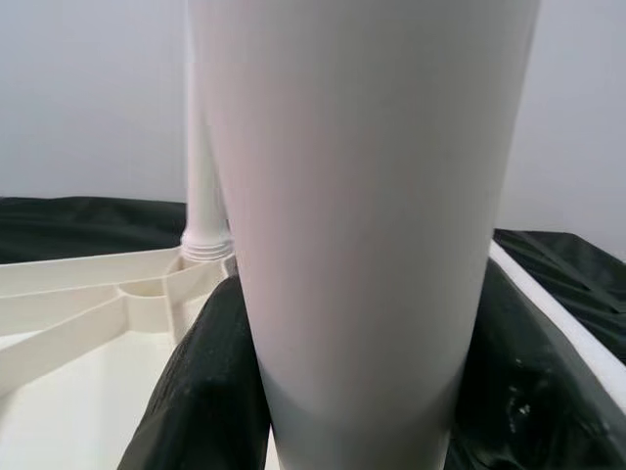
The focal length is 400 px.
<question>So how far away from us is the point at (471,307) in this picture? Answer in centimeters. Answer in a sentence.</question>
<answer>In this image, the depth of the point at (471,307) is roughly 5.8 cm.</answer>
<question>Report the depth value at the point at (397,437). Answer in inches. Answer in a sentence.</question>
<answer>The z-distance from the camera to the point at (397,437) is 2.4 in.</answer>
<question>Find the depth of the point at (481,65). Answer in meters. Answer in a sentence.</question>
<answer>The camera sees the point at (481,65) at a depth of 0.049 m.</answer>
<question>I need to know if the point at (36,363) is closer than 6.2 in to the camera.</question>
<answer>no</answer>
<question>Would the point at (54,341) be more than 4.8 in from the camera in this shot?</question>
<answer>yes</answer>
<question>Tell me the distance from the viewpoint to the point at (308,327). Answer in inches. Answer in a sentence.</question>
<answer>The point at (308,327) appears at a camera distance of 2.1 in.</answer>
